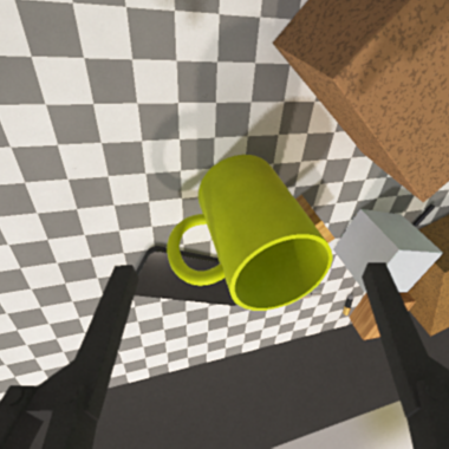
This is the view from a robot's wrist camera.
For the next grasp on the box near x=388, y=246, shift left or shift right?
Right
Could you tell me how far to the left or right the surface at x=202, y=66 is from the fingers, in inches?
1.3 in to the left
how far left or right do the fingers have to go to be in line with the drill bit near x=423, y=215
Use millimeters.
232 mm to the right
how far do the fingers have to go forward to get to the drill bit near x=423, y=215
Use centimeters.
About 22.7 cm
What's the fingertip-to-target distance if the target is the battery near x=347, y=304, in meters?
About 0.425 m
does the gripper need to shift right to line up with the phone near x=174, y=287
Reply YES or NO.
NO
